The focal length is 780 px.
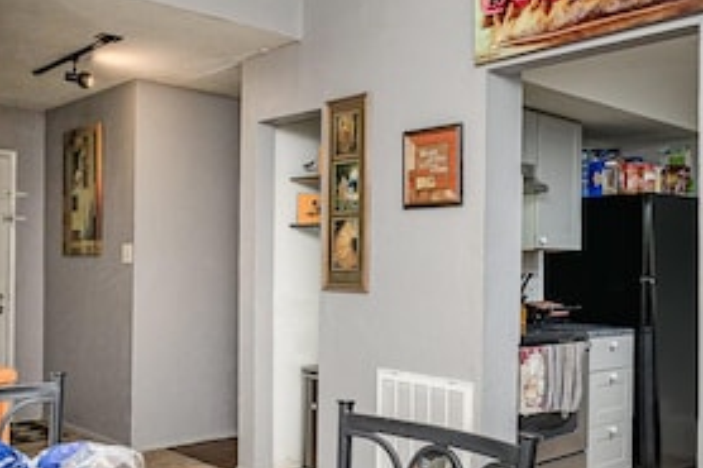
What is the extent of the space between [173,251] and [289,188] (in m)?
1.01

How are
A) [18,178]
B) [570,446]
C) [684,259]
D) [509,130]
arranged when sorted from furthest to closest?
[18,178] → [684,259] → [570,446] → [509,130]

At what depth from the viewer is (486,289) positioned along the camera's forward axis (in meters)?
3.21

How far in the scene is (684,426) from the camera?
4570 mm

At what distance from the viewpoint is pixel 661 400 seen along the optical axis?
14.4ft

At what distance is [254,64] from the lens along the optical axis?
181 inches

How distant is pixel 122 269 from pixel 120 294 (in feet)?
0.55

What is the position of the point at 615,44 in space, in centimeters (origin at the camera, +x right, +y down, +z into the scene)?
(95, -67, 278)

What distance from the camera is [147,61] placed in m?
4.76

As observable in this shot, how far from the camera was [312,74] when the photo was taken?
4171 millimetres

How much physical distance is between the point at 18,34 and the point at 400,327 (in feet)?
8.39

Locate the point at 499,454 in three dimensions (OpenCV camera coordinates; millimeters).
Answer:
(280, 415, 1429)

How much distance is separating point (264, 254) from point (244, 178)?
0.47 m

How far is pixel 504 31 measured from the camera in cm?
309

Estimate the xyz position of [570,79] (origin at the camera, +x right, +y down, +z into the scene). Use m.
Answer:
(1.15, -0.80, 4.06)

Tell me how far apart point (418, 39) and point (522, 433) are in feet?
6.19

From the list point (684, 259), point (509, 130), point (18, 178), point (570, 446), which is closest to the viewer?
point (509, 130)

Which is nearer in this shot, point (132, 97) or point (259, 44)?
point (259, 44)

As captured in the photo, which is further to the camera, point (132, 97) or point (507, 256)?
point (132, 97)

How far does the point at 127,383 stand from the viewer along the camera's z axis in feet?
16.4

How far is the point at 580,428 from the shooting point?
3.94m

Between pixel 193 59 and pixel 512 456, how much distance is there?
378 cm
